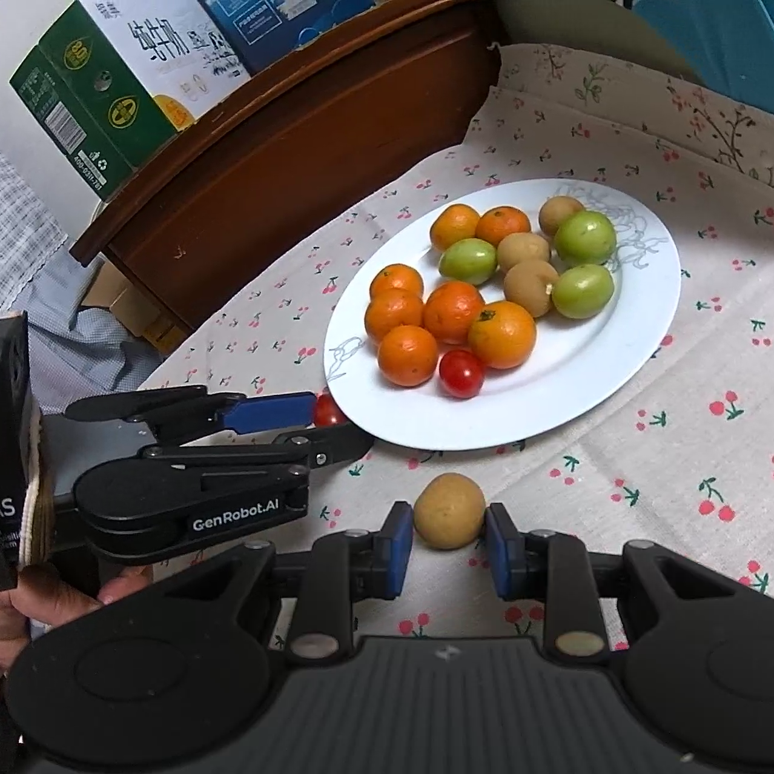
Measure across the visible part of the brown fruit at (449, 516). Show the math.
Actual size ~ 2.8 cm
Opposite edges: (449, 472), (449, 550)
Size in pixels = 550 - 472 = 78 px
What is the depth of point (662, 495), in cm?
15.0
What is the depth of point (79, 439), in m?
0.142
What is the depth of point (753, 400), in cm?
15.1
